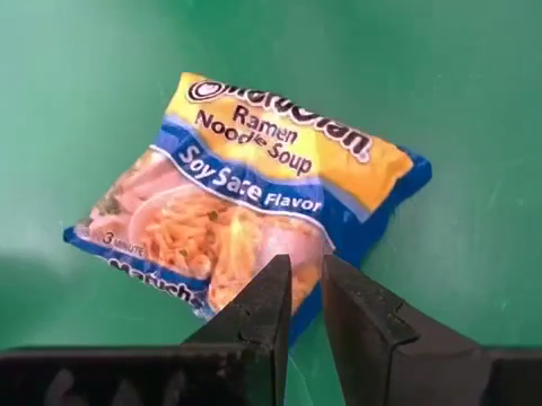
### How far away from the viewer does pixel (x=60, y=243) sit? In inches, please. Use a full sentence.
Pixel (x=60, y=243) is at a depth of 9.0 inches.

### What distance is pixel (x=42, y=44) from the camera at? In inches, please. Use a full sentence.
Pixel (x=42, y=44) appears at a camera distance of 10.7 inches.

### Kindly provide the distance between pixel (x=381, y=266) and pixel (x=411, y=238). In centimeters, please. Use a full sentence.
The Euclidean distance from pixel (x=381, y=266) to pixel (x=411, y=238) measures 1.9 centimeters.

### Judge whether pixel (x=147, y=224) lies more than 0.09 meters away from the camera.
Yes

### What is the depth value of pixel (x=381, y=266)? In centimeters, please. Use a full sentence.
Pixel (x=381, y=266) lies at roughly 17.2 centimeters from the camera.

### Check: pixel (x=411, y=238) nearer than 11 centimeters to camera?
No

